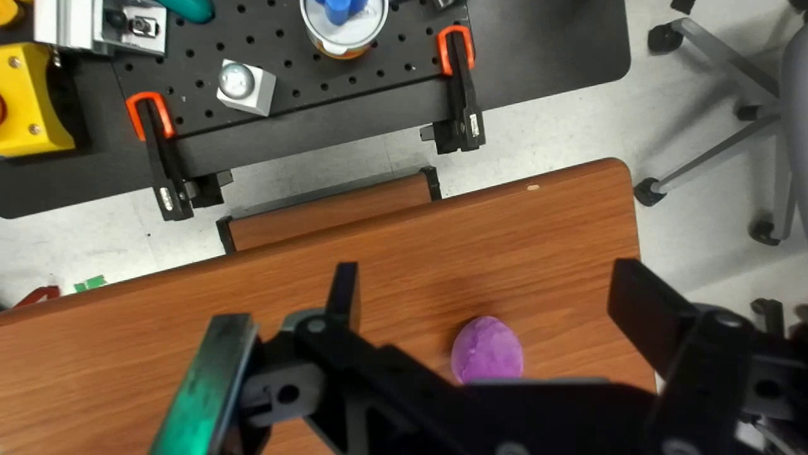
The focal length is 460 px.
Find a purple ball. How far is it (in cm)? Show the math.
Pixel: (486, 349)
Edge pixels: (451, 352), (521, 345)
Span in the image = √((521 − 451)² + (352 − 345)²) = 70 px
True span ≈ 6.5 cm
Depth = focal length × true span ÷ span in the image = 460 × 6.5 ÷ 70 = 42.7 cm
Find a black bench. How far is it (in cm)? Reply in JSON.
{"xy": [549, 50], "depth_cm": 42.8}
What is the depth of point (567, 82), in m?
0.437
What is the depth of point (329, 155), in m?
1.128
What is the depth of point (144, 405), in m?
0.403
